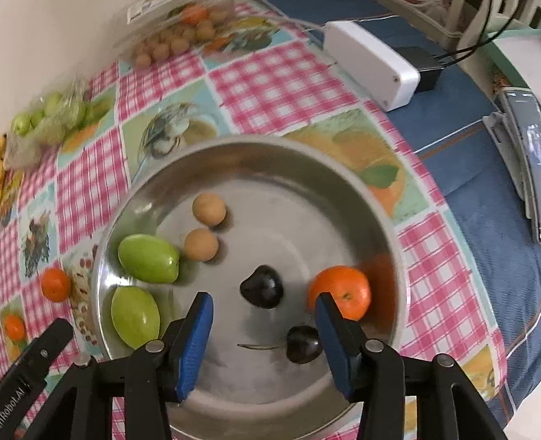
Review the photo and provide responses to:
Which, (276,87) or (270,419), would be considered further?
(276,87)

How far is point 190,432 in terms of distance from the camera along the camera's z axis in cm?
12.1

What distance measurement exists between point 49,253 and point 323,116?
344 millimetres

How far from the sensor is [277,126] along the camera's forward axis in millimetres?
216

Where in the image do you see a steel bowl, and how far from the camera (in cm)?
(263, 424), 13.3 cm

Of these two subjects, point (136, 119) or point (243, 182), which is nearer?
point (243, 182)

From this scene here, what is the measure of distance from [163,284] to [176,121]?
16.2 centimetres

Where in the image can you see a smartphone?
(537,166)

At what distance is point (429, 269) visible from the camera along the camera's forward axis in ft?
0.532

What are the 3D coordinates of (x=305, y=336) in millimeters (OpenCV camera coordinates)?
(23, 73, 145)

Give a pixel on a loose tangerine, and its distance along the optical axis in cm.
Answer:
(55, 284), 17.3 cm

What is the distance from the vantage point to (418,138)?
7.73 inches

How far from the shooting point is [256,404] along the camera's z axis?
148 millimetres

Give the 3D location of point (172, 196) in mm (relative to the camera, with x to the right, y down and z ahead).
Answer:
(-80, -20, 196)

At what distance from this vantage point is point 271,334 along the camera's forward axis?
0.165 meters

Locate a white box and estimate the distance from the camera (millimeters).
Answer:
[372, 63], 187 millimeters

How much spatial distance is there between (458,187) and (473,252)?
60 millimetres

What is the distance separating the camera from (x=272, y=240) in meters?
0.186

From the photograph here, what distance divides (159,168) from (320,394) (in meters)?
0.206

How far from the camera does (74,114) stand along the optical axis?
0.804 feet

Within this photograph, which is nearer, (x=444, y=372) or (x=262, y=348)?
(x=444, y=372)
